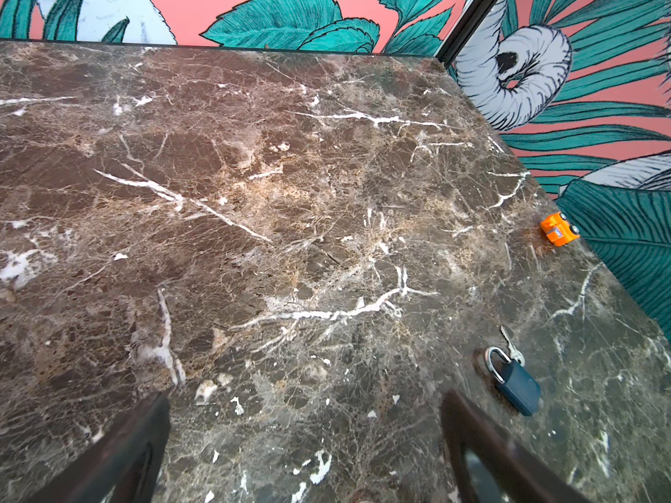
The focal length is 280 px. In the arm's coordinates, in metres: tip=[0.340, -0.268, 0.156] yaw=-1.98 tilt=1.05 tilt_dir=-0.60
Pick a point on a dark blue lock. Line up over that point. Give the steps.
Dark blue lock: at (517, 384)
Where the gripper would land: (238, 420)
Error right in the picture ≈ 0.270 m
Error up in the picture ≈ 0.028 m
Picture right, in the arm's axes = (cos(yaw), sin(yaw)) = (cos(-1.98), sin(-1.98)) = (-0.398, -0.917)
Picture up, in the arm's axes = (-sin(yaw), cos(yaw)) = (0.917, -0.398)
Move = error right · picture right + error up · picture up = 0.270 · (-0.398, -0.917) + 0.028 · (0.917, -0.398) = (-0.082, -0.259) m
Goal = tip + move = (0.340, -0.268) + (-0.082, -0.259) = (0.258, -0.527) m
Length of the move = √((-0.082)² + (-0.259)²) = 0.272 m
Lined up before moving (within 0.02 m)? 0.272 ≥ 0.02, so no
